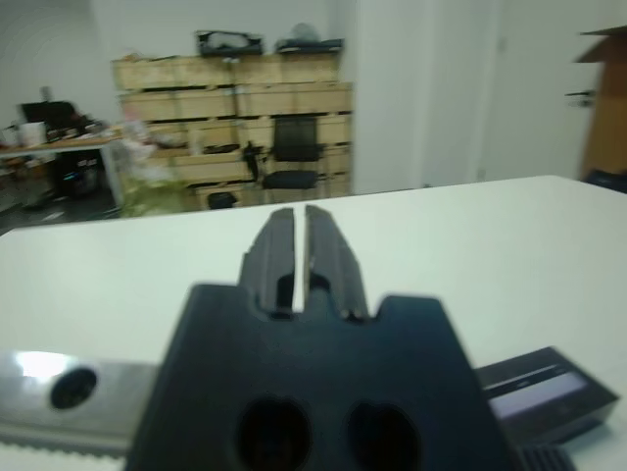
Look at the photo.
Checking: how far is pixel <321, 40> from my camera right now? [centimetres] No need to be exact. 289
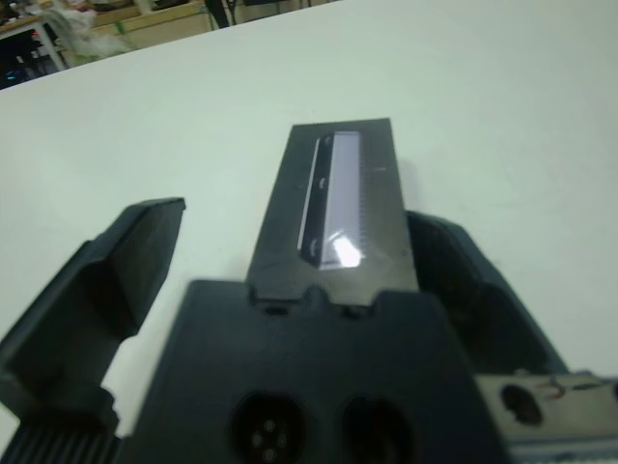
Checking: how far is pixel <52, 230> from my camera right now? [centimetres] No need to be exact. 17
